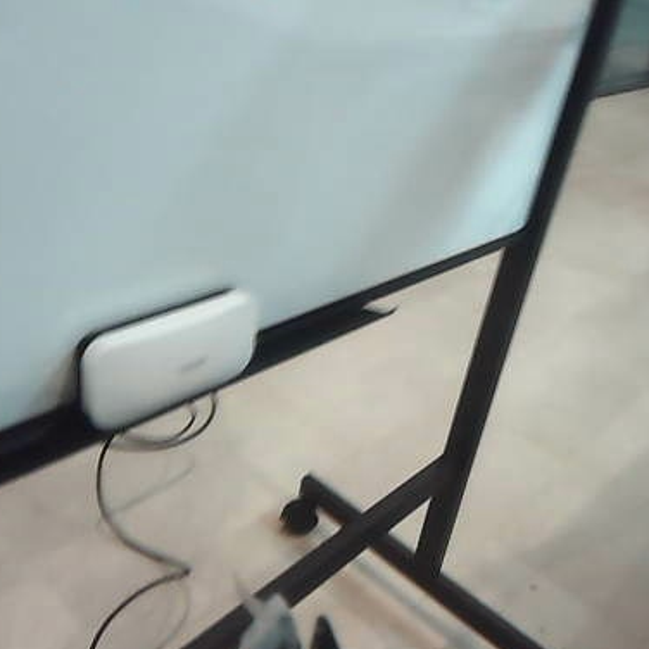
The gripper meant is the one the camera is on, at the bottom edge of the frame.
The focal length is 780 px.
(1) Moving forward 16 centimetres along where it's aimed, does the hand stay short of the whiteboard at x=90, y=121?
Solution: yes
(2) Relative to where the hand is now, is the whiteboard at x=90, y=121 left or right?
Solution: left
